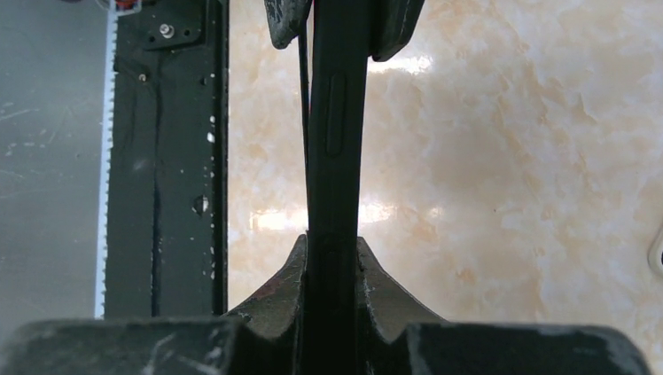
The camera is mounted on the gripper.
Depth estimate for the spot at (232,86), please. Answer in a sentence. From the look of it, the spot at (232,86) is 37.8 cm from the camera.
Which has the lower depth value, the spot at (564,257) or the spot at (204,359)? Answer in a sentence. Of the spot at (564,257) and the spot at (204,359), the camera is closer to the spot at (204,359).
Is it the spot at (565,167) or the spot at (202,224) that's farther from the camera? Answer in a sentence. Between the spot at (565,167) and the spot at (202,224), the one lying at greater depth is the spot at (202,224).
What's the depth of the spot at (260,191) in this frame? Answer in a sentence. From the viewpoint of this photo, the spot at (260,191) is 35.5 cm away.
